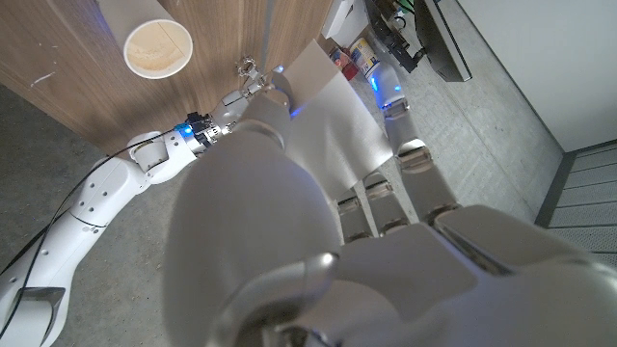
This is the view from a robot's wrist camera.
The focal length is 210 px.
Looking through the camera, the cup located at column 156, row 48 is about 13 inches away.
From the spot at column 134, row 300 to the cup located at column 156, row 48 it is 29 inches.
The image puts the spot at column 477, row 62 at a depth of 66 inches.
The camera is separated from the spot at column 134, row 300 by 28 inches.
